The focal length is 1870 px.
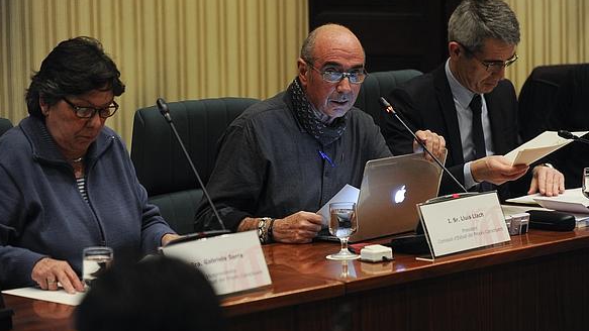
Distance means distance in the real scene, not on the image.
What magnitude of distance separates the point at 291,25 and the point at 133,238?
3893 millimetres

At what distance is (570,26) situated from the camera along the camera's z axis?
9.87m

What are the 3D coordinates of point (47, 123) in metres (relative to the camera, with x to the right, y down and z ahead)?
(-0.66, -0.11, 4.98)

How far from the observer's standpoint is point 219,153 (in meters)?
5.82

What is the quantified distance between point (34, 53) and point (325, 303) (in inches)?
129

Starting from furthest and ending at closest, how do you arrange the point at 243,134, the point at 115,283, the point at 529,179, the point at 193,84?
1. the point at 193,84
2. the point at 529,179
3. the point at 243,134
4. the point at 115,283

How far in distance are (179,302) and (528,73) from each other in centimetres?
806

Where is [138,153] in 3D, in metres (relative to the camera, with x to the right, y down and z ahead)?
(-0.52, -0.04, 6.20)

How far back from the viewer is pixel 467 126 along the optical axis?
6.68m

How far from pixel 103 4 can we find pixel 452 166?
6.33 feet

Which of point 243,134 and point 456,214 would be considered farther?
point 243,134

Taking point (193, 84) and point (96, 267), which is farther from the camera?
point (193, 84)

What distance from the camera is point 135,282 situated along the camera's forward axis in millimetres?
1728

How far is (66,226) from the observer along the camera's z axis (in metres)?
4.88

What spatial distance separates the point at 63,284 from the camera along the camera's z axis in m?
4.28

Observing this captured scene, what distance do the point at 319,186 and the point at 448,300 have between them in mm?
1034

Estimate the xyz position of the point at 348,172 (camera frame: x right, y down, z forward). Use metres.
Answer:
(0.17, 0.02, 5.96)

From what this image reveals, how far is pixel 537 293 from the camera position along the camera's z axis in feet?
17.5

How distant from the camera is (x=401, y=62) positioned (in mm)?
9480

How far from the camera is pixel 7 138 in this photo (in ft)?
16.1

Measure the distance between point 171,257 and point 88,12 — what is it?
19.4 ft

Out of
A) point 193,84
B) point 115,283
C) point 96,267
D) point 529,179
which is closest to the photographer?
point 115,283

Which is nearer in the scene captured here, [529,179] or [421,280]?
[421,280]
